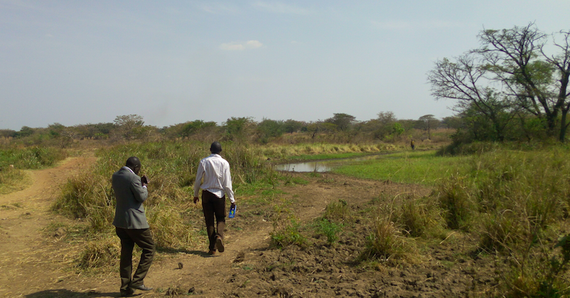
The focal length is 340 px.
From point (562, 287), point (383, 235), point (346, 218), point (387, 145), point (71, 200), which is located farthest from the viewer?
point (387, 145)

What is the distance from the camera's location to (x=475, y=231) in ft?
17.3

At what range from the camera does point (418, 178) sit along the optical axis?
11.6 meters

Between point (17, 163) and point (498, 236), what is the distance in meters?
18.3

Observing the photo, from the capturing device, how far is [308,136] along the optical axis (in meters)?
48.9

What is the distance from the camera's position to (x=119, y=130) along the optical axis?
18.0 meters

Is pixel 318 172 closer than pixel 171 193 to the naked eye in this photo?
No

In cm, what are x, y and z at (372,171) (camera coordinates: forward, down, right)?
(1684, 111, 430)

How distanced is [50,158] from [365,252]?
18068mm

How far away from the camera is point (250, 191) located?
1102 cm

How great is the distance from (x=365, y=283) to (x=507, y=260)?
186cm

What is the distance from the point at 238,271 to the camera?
15.2 feet

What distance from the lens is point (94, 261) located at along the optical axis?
4.96m

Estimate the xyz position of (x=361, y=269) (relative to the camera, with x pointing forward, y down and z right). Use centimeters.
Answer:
(444, 157, 100)

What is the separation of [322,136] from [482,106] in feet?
71.1

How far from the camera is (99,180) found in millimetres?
8094

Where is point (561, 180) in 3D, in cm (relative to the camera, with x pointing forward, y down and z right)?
(666, 62, 539)

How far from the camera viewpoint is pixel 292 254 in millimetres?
5070

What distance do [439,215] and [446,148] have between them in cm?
2370

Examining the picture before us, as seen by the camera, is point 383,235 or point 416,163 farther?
point 416,163

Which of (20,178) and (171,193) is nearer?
(171,193)

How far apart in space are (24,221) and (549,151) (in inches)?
551

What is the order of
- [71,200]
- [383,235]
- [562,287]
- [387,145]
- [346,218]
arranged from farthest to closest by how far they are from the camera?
[387,145]
[71,200]
[346,218]
[383,235]
[562,287]
